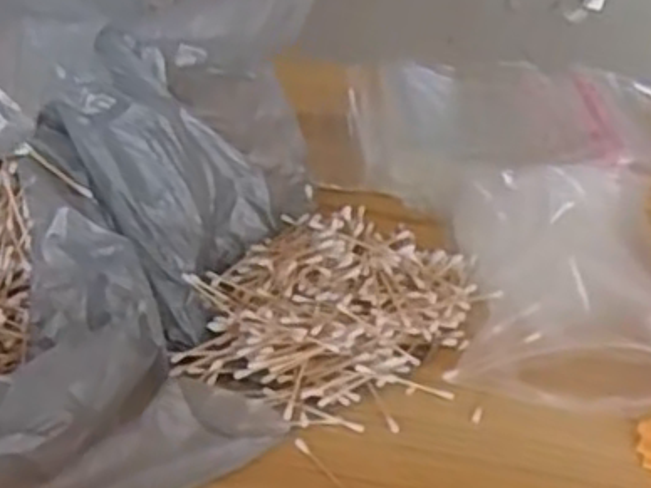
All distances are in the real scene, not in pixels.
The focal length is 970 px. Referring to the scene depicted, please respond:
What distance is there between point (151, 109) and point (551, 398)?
33.3 centimetres

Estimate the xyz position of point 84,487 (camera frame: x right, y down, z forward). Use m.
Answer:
(-0.144, 0.146, 0.557)

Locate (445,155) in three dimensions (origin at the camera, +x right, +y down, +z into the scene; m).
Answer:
(0.095, -0.072, 0.847)

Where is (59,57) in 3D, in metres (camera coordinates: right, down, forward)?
(-0.163, -0.114, 0.583)

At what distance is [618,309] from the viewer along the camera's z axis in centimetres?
67.6

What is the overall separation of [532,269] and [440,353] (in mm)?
83

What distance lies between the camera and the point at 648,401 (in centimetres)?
66.7

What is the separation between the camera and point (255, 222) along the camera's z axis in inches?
29.19

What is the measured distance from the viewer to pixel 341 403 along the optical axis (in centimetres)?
65.6

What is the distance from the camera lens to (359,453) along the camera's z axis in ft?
2.074

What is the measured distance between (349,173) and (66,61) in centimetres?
32.4

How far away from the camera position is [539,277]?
68.3 centimetres

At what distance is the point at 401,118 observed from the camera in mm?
881

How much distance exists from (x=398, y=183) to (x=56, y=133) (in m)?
0.294

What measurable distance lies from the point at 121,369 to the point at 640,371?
34.5cm

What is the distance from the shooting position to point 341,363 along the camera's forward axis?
0.667m

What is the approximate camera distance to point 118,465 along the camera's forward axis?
560 millimetres
